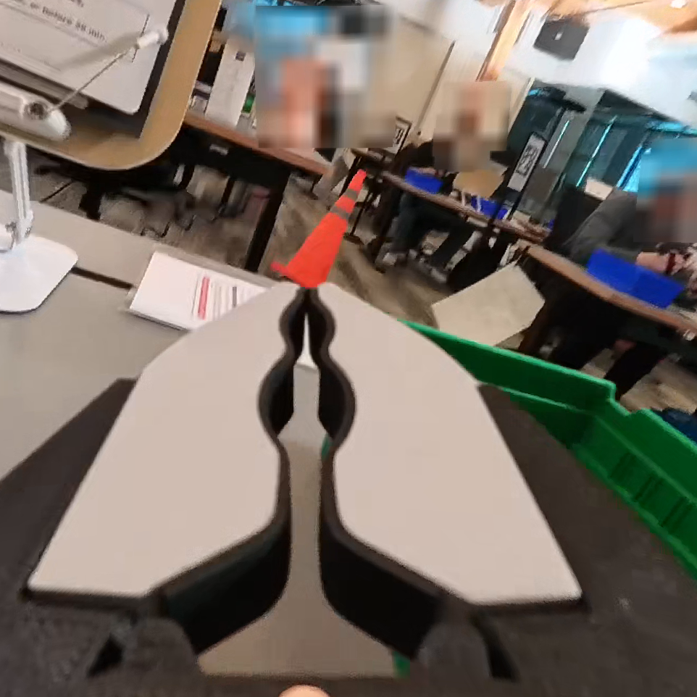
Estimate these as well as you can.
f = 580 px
Depth to the surface at 600,422, please. I need it in inches. A rough figure will do.
=> 17 in.
How far into the scene is the surface at 278,288, counting from the camera? I need it in inches. A rough figure will do.
=> 5 in.
How far is the surface at 676,520 from the surface at 278,288? I need it in inches. A rough figure will do.
=> 13 in.
how far away is the surface at 135,340 from the camera in this shot
I need it in inches. A rough figure will do.
=> 17 in.
Which is at less depth: the surface at 676,520 or the surface at 470,266?
=> The surface at 676,520.
distance from camera to the surface at 146,159? I need it in inches. A rough figure will do.
=> 14 in.
If you stretched a string from the surface at 146,159 straight to the surface at 135,340, how long would it be? I need it in inches. A rough figure will do.
=> 5 in.
At what distance from the camera does the surface at 71,457 appear? I need it in inches. A rough figure will do.
=> 3 in.
